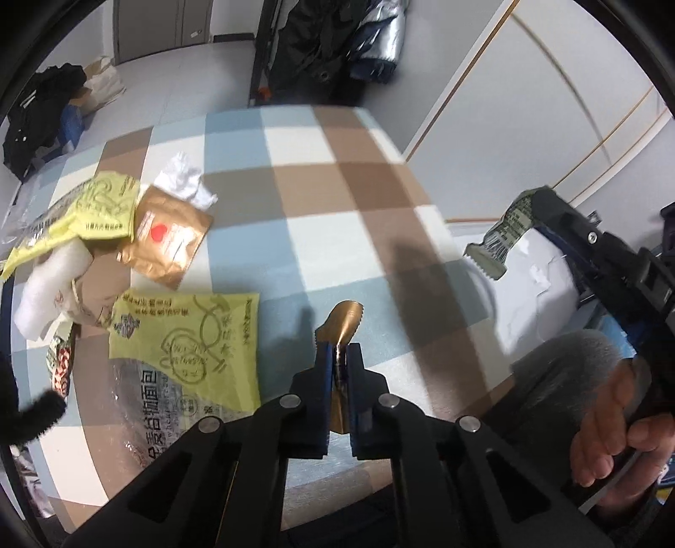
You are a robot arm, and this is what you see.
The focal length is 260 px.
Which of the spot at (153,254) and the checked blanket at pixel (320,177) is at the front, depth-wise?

Of the spot at (153,254) and the checked blanket at pixel (320,177), the shallower in depth is the spot at (153,254).

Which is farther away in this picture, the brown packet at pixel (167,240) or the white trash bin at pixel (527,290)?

Between the brown packet at pixel (167,240) and the white trash bin at pixel (527,290), the more distant from the lens is the white trash bin.

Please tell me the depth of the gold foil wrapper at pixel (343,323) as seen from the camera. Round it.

The distance between the lens and the gold foil wrapper at pixel (343,323) is 12 cm.

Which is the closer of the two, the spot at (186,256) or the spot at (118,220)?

In the depth comparison of the spot at (186,256) and the spot at (118,220), the closer one is the spot at (118,220).

